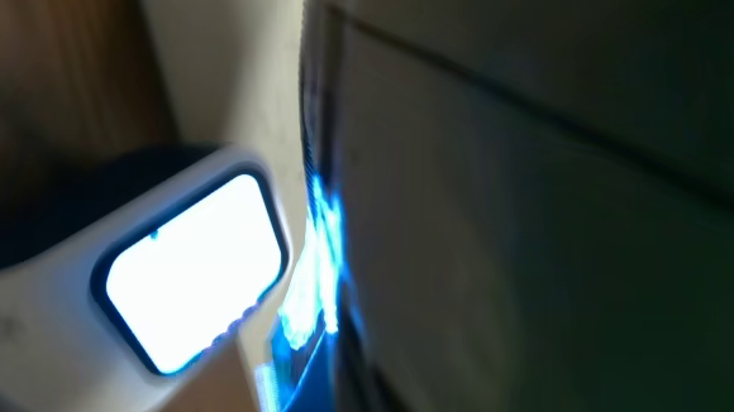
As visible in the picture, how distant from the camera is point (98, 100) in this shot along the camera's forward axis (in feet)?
0.631

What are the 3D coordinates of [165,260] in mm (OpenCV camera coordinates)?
(-74, 20, 148)

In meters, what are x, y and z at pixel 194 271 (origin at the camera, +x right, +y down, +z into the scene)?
(-0.068, 0.026, 0.159)

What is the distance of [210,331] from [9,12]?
0.150 metres

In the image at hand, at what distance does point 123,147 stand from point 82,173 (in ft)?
0.089

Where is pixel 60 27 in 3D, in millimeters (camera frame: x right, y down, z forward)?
(-133, -78, 172)

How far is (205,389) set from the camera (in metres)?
0.289

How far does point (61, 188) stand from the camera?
17.6cm

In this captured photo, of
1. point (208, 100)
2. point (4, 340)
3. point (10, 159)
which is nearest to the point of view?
point (4, 340)

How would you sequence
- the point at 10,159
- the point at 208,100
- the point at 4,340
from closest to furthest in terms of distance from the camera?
the point at 4,340, the point at 10,159, the point at 208,100

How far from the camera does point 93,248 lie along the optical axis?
12.8 cm

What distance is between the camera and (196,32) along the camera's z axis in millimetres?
225

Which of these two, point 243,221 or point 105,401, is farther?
point 243,221

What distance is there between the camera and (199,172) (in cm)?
15.6

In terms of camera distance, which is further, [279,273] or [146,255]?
[279,273]

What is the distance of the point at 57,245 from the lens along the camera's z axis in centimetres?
12.5

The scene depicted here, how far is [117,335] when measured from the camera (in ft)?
0.451

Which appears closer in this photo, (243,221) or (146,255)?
(146,255)

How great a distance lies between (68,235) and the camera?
0.422 ft

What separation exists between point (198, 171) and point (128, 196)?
0.085ft

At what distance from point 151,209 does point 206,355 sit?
71mm

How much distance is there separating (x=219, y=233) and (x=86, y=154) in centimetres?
8.3

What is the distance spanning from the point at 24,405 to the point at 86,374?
0.117 feet
